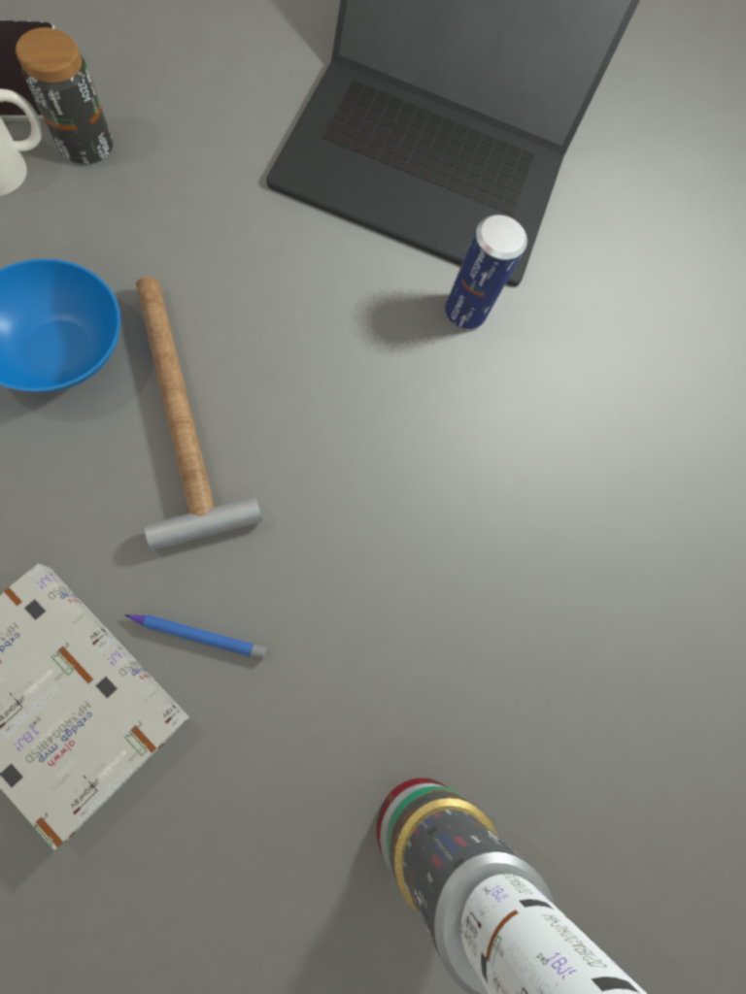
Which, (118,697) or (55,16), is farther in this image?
(55,16)

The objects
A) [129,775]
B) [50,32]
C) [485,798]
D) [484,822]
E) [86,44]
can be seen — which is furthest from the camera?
[86,44]

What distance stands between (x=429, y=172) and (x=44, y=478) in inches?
23.30

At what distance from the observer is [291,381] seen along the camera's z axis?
63.7 cm

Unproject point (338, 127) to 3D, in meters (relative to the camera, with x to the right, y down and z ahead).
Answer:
(-0.045, -0.478, 0.730)

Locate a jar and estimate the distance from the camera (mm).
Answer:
(64, 94), 593 mm

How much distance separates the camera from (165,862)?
495mm

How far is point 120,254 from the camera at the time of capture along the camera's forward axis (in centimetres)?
65.3

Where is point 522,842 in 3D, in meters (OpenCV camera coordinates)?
(0.142, 0.328, 0.536)

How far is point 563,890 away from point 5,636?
563 mm

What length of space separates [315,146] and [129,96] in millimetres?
243

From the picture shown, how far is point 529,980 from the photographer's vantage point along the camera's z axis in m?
0.238

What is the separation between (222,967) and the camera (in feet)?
1.573

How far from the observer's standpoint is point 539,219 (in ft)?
2.403

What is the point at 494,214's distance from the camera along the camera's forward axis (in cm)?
72.6

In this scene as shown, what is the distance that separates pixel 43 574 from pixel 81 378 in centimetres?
19.2

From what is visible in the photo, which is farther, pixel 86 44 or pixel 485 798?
pixel 86 44

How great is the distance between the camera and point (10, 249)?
637 millimetres

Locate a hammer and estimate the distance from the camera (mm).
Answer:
(184,440), 576 mm
